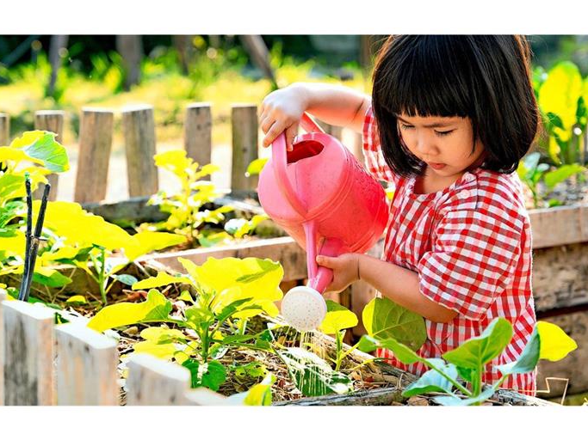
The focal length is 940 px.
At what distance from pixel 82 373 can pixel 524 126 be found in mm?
886

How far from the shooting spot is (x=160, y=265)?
206 centimetres

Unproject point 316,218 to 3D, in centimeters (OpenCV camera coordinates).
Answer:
(4, 0, 154)

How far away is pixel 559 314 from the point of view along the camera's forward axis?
2.65 m

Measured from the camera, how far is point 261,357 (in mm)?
1602

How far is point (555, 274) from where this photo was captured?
2663 mm

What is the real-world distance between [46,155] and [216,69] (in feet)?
19.3

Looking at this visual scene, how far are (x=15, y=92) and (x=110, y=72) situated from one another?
0.72 m

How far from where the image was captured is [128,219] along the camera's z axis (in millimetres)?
2693

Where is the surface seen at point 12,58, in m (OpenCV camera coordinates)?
(-2.35, -1.35, 7.90)

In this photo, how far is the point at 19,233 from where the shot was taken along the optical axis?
1766 mm

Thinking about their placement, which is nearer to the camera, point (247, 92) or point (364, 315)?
point (364, 315)

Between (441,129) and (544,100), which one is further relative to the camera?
(544,100)

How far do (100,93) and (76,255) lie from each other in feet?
17.1

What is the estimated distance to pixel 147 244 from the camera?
1867 millimetres

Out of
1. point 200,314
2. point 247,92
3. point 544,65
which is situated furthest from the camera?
point 544,65

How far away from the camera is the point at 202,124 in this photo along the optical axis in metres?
2.98

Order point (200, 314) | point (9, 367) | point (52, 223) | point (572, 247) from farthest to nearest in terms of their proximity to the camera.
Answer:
point (572, 247), point (52, 223), point (200, 314), point (9, 367)

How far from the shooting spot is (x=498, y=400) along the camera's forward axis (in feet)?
4.25

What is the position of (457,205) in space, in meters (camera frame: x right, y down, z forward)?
(0.27, -0.02, 1.57)

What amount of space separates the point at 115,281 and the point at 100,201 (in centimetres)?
76

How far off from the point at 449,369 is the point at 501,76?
1.88 feet

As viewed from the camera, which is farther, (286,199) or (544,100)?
(544,100)
